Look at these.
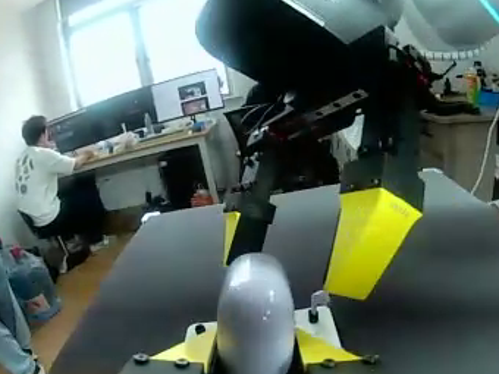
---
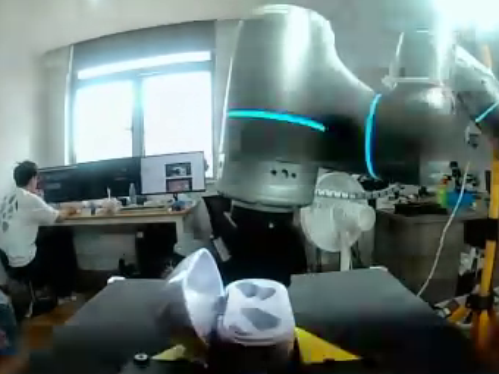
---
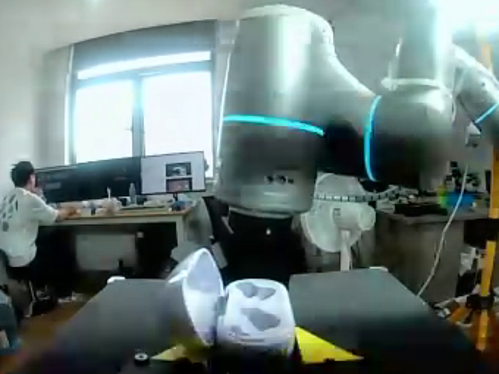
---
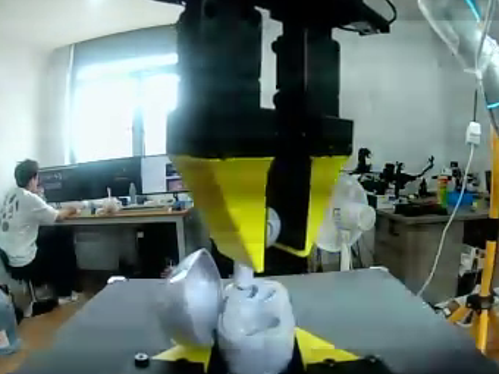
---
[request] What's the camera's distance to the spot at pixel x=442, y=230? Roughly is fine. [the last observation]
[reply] approximately 148 cm
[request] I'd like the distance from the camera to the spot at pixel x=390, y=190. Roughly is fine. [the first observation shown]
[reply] approximately 9 cm
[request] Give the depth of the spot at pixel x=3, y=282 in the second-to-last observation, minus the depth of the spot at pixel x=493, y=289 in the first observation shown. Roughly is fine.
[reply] 165 cm
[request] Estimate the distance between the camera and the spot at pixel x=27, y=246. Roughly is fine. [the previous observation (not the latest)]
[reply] approximately 182 cm
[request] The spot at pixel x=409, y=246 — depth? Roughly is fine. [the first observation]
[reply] approximately 39 cm
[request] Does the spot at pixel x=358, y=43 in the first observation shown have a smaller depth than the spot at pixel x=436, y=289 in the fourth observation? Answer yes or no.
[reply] yes
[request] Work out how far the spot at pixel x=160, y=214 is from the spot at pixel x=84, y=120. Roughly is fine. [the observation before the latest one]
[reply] approximately 162 cm
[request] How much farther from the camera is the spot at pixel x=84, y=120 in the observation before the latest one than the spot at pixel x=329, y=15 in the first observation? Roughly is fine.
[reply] 273 cm
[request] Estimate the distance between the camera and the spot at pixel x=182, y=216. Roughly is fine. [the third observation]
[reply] approximately 211 cm
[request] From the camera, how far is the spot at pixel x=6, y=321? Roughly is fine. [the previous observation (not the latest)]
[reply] approximately 132 cm
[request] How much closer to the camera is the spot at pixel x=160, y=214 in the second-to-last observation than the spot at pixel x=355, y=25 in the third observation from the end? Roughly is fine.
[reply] 50 cm
